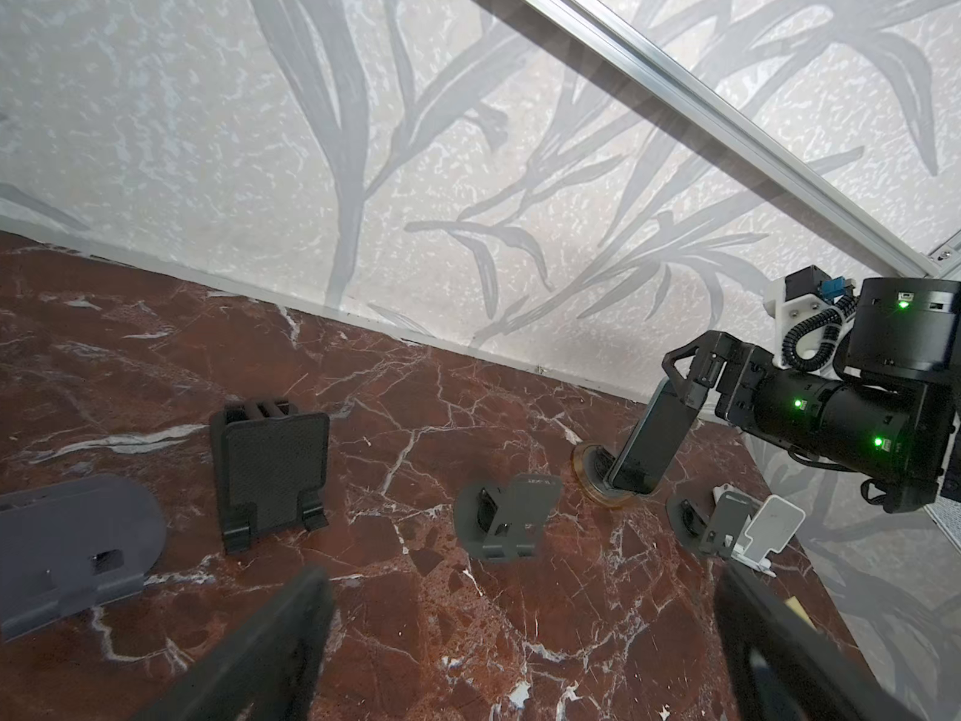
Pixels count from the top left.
Relative to the hand, does the grey plastic stand at (x=67, y=543) fall on the left or right? left
how far ahead along the gripper direction is the grey plastic stand at (x=67, y=543)
[cm] Leave out the unit. 10.4
